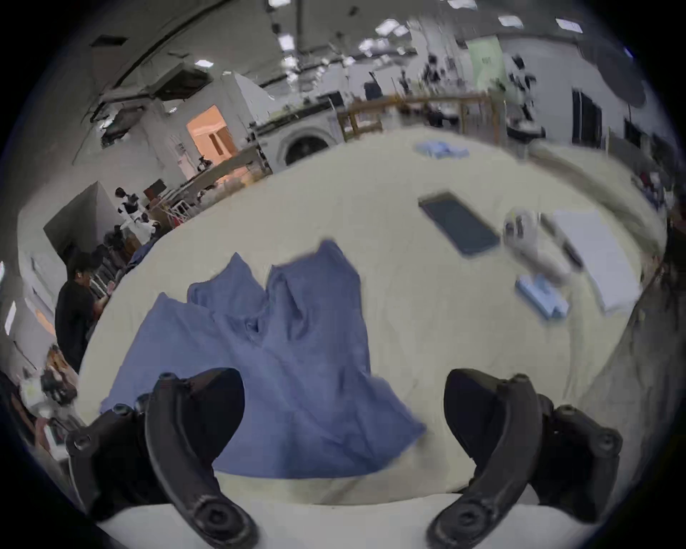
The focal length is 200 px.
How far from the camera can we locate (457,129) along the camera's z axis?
2.97m

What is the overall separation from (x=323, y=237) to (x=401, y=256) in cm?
15.9

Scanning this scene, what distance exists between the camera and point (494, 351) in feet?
0.57

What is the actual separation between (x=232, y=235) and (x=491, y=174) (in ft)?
2.44

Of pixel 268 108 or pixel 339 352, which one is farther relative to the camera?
pixel 268 108

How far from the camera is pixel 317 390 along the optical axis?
0.668ft

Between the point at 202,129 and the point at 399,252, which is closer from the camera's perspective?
the point at 399,252

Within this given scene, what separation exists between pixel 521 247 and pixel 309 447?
0.37m

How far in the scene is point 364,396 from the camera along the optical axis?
0.19m

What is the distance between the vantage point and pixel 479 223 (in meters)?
0.30

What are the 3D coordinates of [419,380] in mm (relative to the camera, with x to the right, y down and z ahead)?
(81, 111, 186)

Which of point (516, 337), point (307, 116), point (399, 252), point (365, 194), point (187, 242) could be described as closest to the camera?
point (516, 337)

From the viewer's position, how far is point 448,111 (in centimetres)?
282.5

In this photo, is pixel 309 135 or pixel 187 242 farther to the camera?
pixel 309 135

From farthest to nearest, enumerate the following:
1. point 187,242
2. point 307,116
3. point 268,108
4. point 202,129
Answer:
point 268,108 → point 202,129 → point 307,116 → point 187,242

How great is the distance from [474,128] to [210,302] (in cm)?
496.8

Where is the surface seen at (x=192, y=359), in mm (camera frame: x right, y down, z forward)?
(-261, 147, 270)

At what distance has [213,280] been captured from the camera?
392mm

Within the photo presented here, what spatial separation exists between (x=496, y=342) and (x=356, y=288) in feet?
0.64

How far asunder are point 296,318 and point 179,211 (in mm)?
4890

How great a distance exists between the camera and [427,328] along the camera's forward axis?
8.67 inches

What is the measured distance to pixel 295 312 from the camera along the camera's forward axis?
0.29 meters

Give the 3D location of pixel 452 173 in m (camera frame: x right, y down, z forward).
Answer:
(0.285, -0.264, 0.437)
